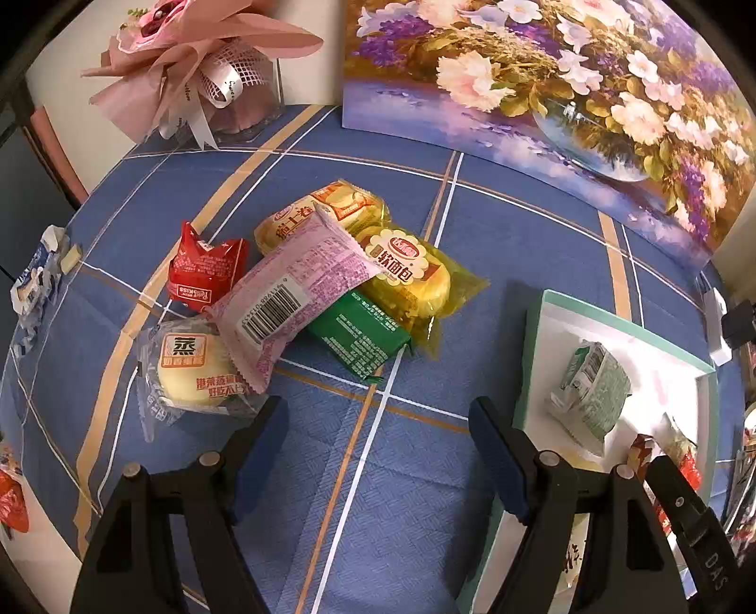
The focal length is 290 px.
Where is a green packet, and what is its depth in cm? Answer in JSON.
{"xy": [363, 337], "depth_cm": 17.2}
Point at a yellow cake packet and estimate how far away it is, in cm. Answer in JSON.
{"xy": [421, 286], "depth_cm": 17.5}
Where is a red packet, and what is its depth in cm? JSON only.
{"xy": [203, 271], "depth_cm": 16.8}
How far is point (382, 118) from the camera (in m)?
0.293
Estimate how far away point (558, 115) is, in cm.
21.0
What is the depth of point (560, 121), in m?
0.214
